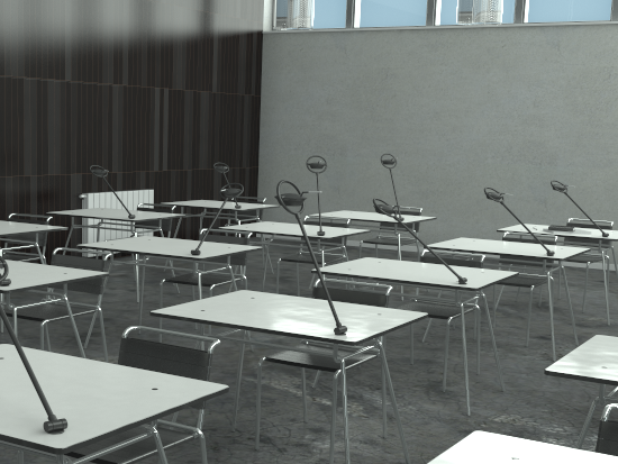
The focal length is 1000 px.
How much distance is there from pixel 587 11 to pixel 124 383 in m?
9.08

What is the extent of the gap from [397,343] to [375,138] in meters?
5.46

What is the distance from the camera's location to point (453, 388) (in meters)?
5.45

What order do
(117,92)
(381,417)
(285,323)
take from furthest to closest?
(117,92) > (381,417) > (285,323)

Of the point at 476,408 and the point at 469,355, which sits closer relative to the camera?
the point at 476,408

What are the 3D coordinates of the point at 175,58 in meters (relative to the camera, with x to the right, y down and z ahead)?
(-1.44, -1.87, 10.80)

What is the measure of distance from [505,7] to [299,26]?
133 inches

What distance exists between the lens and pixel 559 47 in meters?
10.6

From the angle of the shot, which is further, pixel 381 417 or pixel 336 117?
pixel 336 117

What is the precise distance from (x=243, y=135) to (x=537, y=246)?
606 cm

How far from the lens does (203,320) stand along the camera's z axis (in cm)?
376

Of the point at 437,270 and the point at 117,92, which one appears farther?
the point at 117,92

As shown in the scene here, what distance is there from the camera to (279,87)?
483 inches

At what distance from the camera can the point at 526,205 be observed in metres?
10.9

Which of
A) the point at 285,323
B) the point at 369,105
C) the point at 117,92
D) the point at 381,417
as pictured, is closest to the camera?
the point at 285,323

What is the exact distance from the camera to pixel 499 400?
17.2 feet

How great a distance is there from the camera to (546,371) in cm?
315

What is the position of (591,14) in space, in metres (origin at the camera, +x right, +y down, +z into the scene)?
(2.97, -2.29, 10.72)

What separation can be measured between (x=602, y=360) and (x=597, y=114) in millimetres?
7620

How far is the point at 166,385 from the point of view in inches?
110

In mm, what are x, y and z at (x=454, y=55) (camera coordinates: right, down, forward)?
(1606, -1948, 11188)

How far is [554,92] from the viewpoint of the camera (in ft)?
35.1

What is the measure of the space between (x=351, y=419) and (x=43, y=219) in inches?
207
